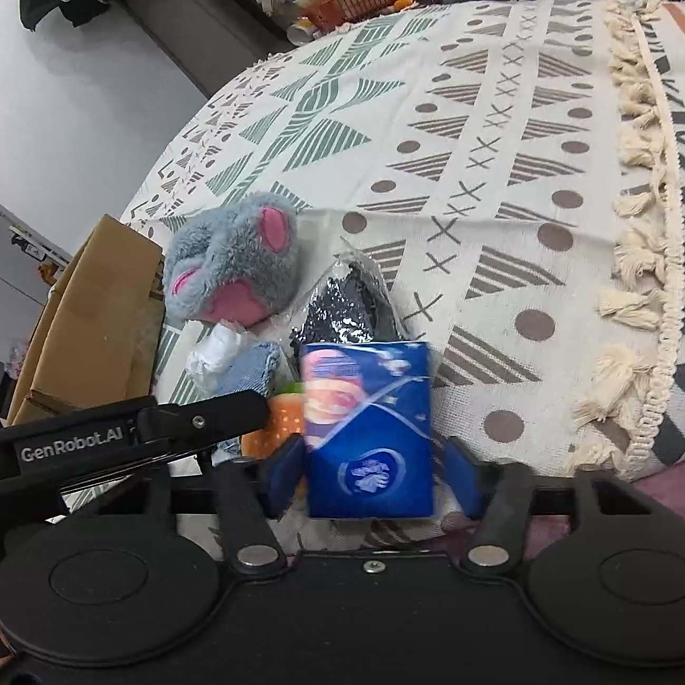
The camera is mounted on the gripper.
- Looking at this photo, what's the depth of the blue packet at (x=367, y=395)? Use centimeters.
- 13.6 cm from the camera.
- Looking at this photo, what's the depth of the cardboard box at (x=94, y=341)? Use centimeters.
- 24.3 cm from the camera.
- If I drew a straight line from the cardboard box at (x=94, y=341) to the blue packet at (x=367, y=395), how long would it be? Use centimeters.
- It comes to 23.7 cm.
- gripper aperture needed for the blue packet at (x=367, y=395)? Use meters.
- Maybe 0.044 m.
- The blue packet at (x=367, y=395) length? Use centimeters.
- It measures roughly 6.2 cm.
